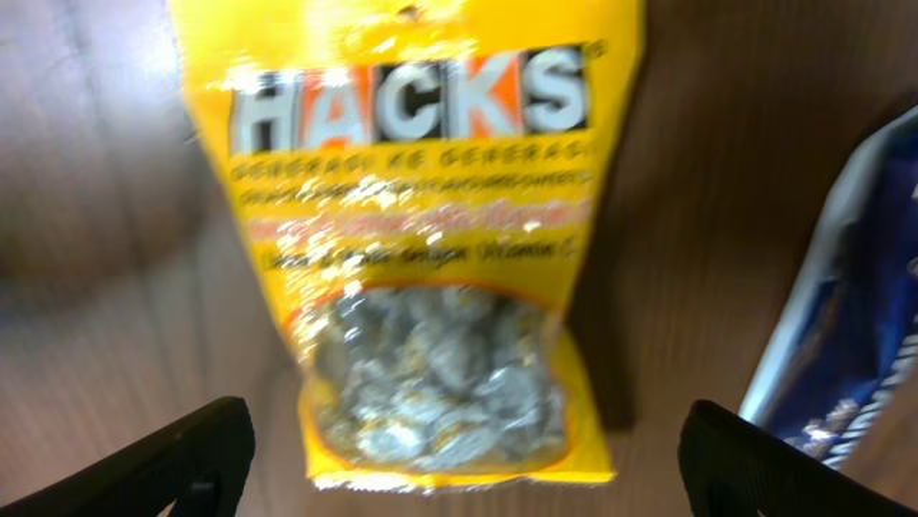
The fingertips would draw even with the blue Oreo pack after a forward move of 0.046 m.
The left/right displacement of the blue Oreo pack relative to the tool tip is 0.119 m to the right.
